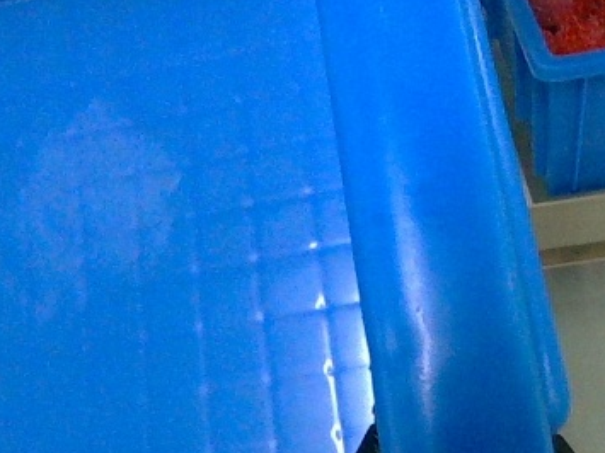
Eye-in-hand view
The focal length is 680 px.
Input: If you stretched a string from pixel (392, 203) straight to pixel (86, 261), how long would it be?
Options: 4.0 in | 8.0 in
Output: 8.0 in
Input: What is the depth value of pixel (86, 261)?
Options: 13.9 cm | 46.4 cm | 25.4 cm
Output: 25.4 cm
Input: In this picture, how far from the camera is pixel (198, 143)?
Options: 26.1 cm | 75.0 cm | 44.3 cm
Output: 26.1 cm
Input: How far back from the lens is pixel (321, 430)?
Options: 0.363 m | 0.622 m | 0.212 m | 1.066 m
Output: 0.212 m
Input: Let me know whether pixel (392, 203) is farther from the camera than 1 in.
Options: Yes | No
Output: Yes
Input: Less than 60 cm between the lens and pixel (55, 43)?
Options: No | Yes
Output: Yes
